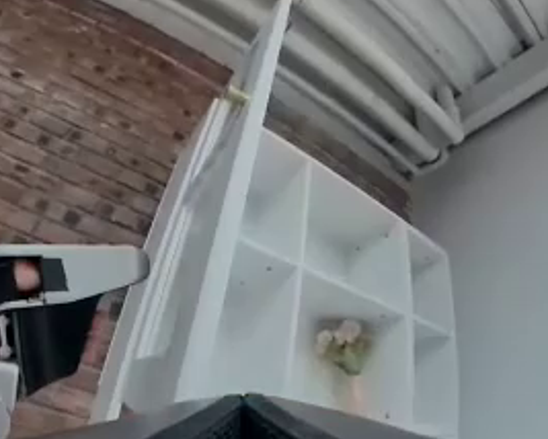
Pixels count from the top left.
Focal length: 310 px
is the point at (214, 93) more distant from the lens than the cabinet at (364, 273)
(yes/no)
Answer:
Yes
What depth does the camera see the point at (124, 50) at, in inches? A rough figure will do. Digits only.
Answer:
40
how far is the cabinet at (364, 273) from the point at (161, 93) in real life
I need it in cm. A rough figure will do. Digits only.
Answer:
95
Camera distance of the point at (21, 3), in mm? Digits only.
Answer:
826
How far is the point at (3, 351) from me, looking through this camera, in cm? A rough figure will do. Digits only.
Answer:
14
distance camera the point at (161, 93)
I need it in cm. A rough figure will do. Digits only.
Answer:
103
